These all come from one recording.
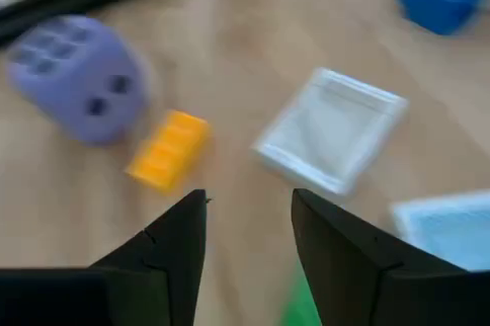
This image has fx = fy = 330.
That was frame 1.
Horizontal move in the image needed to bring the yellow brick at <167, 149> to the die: left.
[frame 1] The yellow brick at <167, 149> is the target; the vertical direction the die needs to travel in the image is down.
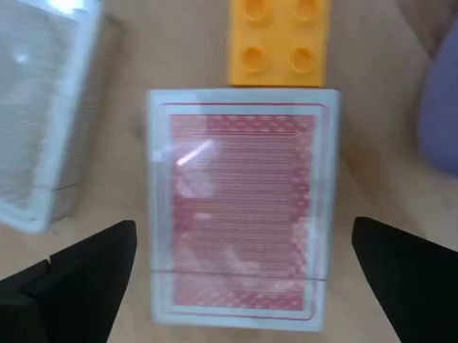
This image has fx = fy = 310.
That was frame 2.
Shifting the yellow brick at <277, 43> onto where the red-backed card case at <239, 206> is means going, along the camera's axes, 12 millimetres to the left, 55 millimetres down and 12 millimetres forward.
